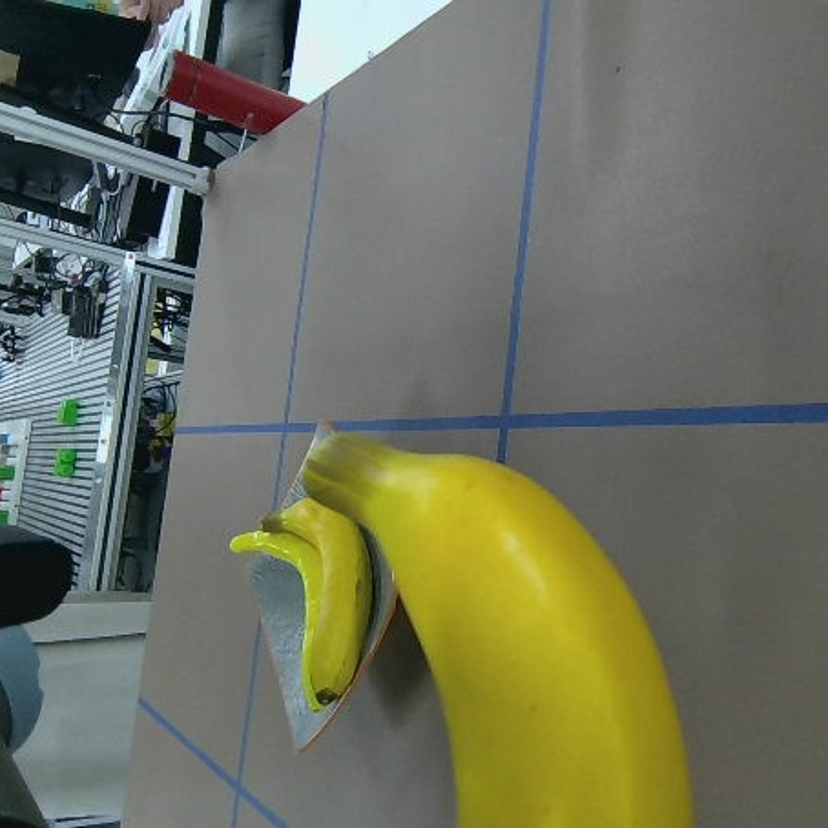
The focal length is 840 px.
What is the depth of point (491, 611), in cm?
14.4
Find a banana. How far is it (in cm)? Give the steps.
Pixel: (527, 621)
Endpoints: (434, 681), (634, 602)
Span in pixels = √((634 - 434)² + (681 - 602)²) = 215 px
True span ≈ 3.8 cm
Distance from the camera = focal length × true span / span in pixels = 840 × 3.8 / 215 = 14.8 cm
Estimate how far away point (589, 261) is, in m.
0.58
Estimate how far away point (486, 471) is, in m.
0.16
